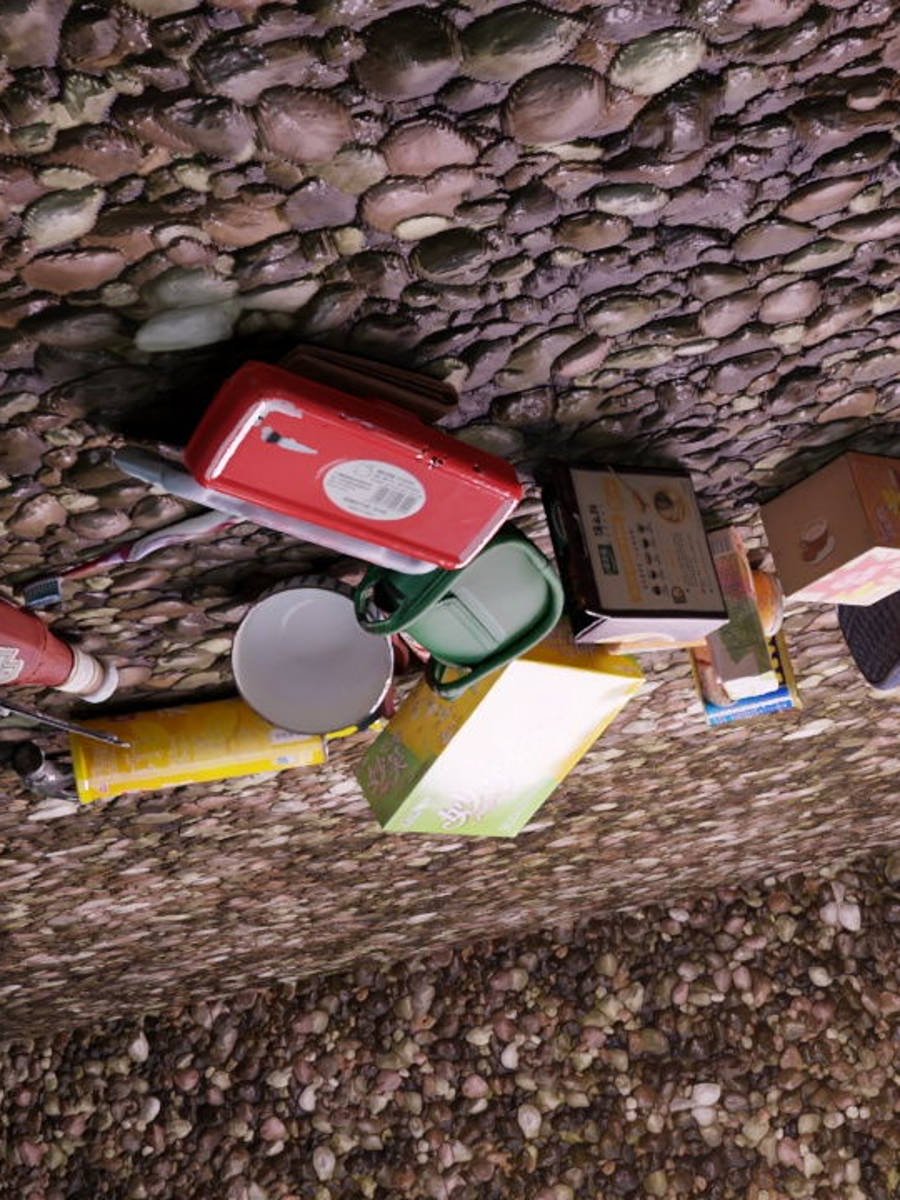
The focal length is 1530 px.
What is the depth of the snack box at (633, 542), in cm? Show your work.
Opposite edges: (538, 473), (727, 620)
Real size across the view ≈ 15.9 cm
Apparent size = √((727 - 538)² + (620 - 473)²) = 239 px
Depth = focal length · real size / apparent size = 1530 · 15.9 / 239 = 101.8 cm
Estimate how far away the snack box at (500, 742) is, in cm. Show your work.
Opposite edges: (565, 622), (390, 830)
Real size across the view ≈ 22.7 cm
Apparent size = √((565 - 390)² + (830 - 622)²) = 272 px
Depth = focal length · real size / apparent size = 1530 · 22.7 / 272 = 127.7 cm
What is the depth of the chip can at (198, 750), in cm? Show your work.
Opposite edges: (74, 779), (324, 738)
Real size across the view ≈ 21.6 cm
Apparent size = √((324 - 74)² + (779 - 738)²) = 253 px
Depth = focal length · real size / apparent size = 1530 · 21.6 / 253 = 130.6 cm
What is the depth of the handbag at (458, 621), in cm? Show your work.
Opposite edges: (363, 629), (520, 530)
Real size across the view ≈ 12.5 cm
Apparent size = √((520 - 363)² + (629 - 530)²) = 186 px
Depth = focal length · real size / apparent size = 1530 · 12.5 / 186 = 102.8 cm
